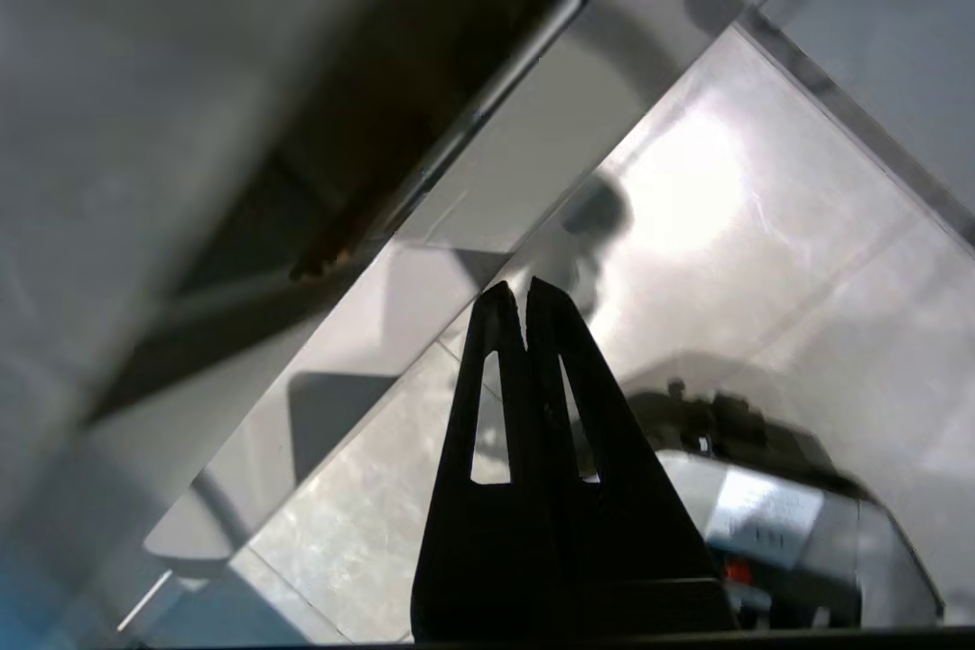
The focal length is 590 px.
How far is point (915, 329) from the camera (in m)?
0.79
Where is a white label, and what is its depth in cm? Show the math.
Position in the image: (759, 524)
Opposite edges: (716, 502), (809, 531)
Size in the image = √((809 − 716)² + (531 − 502)²) = 97 px
Physical size ≈ 10.6 cm
Depth = focal length × physical size ÷ size in the image = 590 × 10.6 ÷ 97 = 64.5 cm
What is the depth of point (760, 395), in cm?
86.1
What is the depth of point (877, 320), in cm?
79.8
